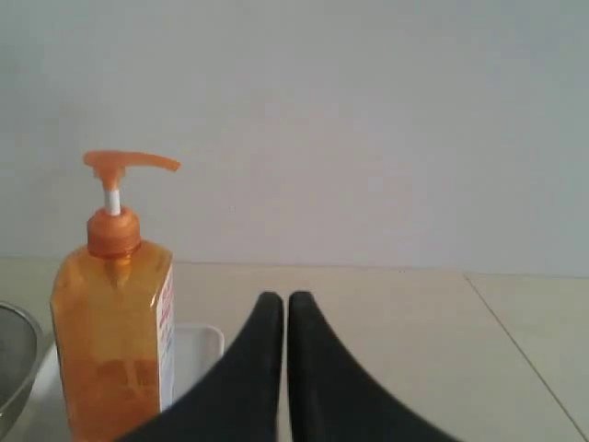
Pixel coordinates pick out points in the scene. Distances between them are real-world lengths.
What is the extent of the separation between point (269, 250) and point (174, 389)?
0.27 m

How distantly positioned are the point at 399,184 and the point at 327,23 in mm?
248

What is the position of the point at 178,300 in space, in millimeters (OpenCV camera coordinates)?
(-158, 136, 625)

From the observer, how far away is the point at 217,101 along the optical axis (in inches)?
22.99

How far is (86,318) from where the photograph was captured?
0.32 metres

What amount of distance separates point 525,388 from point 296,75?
0.46 m

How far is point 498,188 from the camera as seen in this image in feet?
2.20

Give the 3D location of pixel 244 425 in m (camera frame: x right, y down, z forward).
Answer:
(-0.007, 0.030, 0.061)

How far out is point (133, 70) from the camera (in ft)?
1.84

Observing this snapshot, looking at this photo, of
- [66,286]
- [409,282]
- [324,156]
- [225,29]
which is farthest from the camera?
[409,282]

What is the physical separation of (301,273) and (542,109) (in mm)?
410

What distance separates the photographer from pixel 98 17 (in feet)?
1.74

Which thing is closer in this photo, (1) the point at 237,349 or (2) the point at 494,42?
(1) the point at 237,349

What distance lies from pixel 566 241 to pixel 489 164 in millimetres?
206

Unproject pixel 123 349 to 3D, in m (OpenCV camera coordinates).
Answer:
(-0.124, 0.108, 0.335)

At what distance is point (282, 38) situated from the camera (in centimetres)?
55.0

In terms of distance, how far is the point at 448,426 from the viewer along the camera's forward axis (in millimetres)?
470

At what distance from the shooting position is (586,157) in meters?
0.66

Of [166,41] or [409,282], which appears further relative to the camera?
[409,282]

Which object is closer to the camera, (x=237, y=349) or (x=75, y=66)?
(x=237, y=349)

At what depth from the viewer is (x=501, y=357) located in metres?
0.57

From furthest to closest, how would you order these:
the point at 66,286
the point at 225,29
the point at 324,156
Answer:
the point at 324,156, the point at 225,29, the point at 66,286

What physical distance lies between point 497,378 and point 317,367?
543 millimetres
